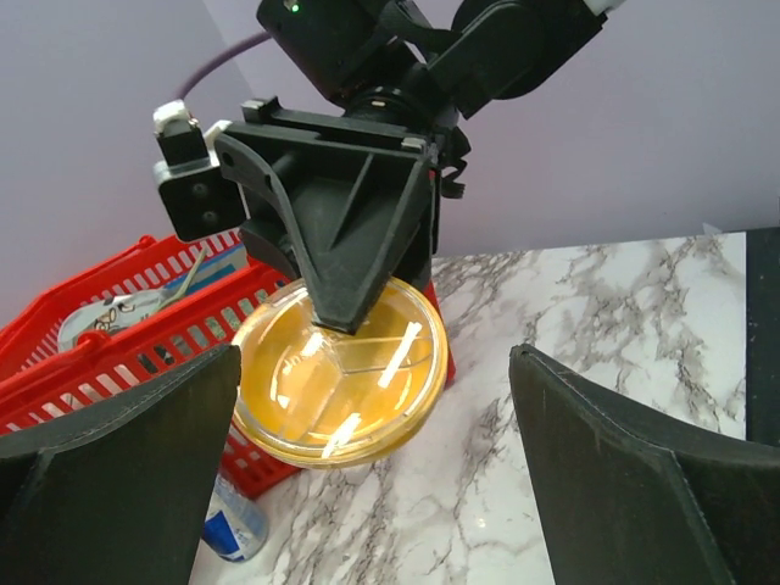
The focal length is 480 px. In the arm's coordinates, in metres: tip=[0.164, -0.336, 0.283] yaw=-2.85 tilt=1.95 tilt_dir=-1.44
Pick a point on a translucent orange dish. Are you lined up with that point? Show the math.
Translucent orange dish: at (329, 399)
Going straight down, the gripper lands at: (386, 384)
Error right in the image ≈ -0.019 m
Error up in the image ≈ -0.002 m
Image right, in the arm's axes = (cos(yaw), sin(yaw)) = (cos(-2.85), sin(-2.85)) = (-0.958, -0.287)
Image up, in the arm's axes = (-sin(yaw), cos(yaw)) = (0.287, -0.958)
Move = error right × image right + error up × image up = -0.019 × (-0.958, -0.287) + (-0.002) × (0.287, -0.958) = (0.018, 0.007) m
New position = tip + move = (0.164, -0.336) + (0.018, 0.007) = (0.182, -0.329) m
Distance to move = √(0.018² + 0.007²) = 0.019 m
Lined up (within 0.02 m)? 0.019 < 0.02, so yes
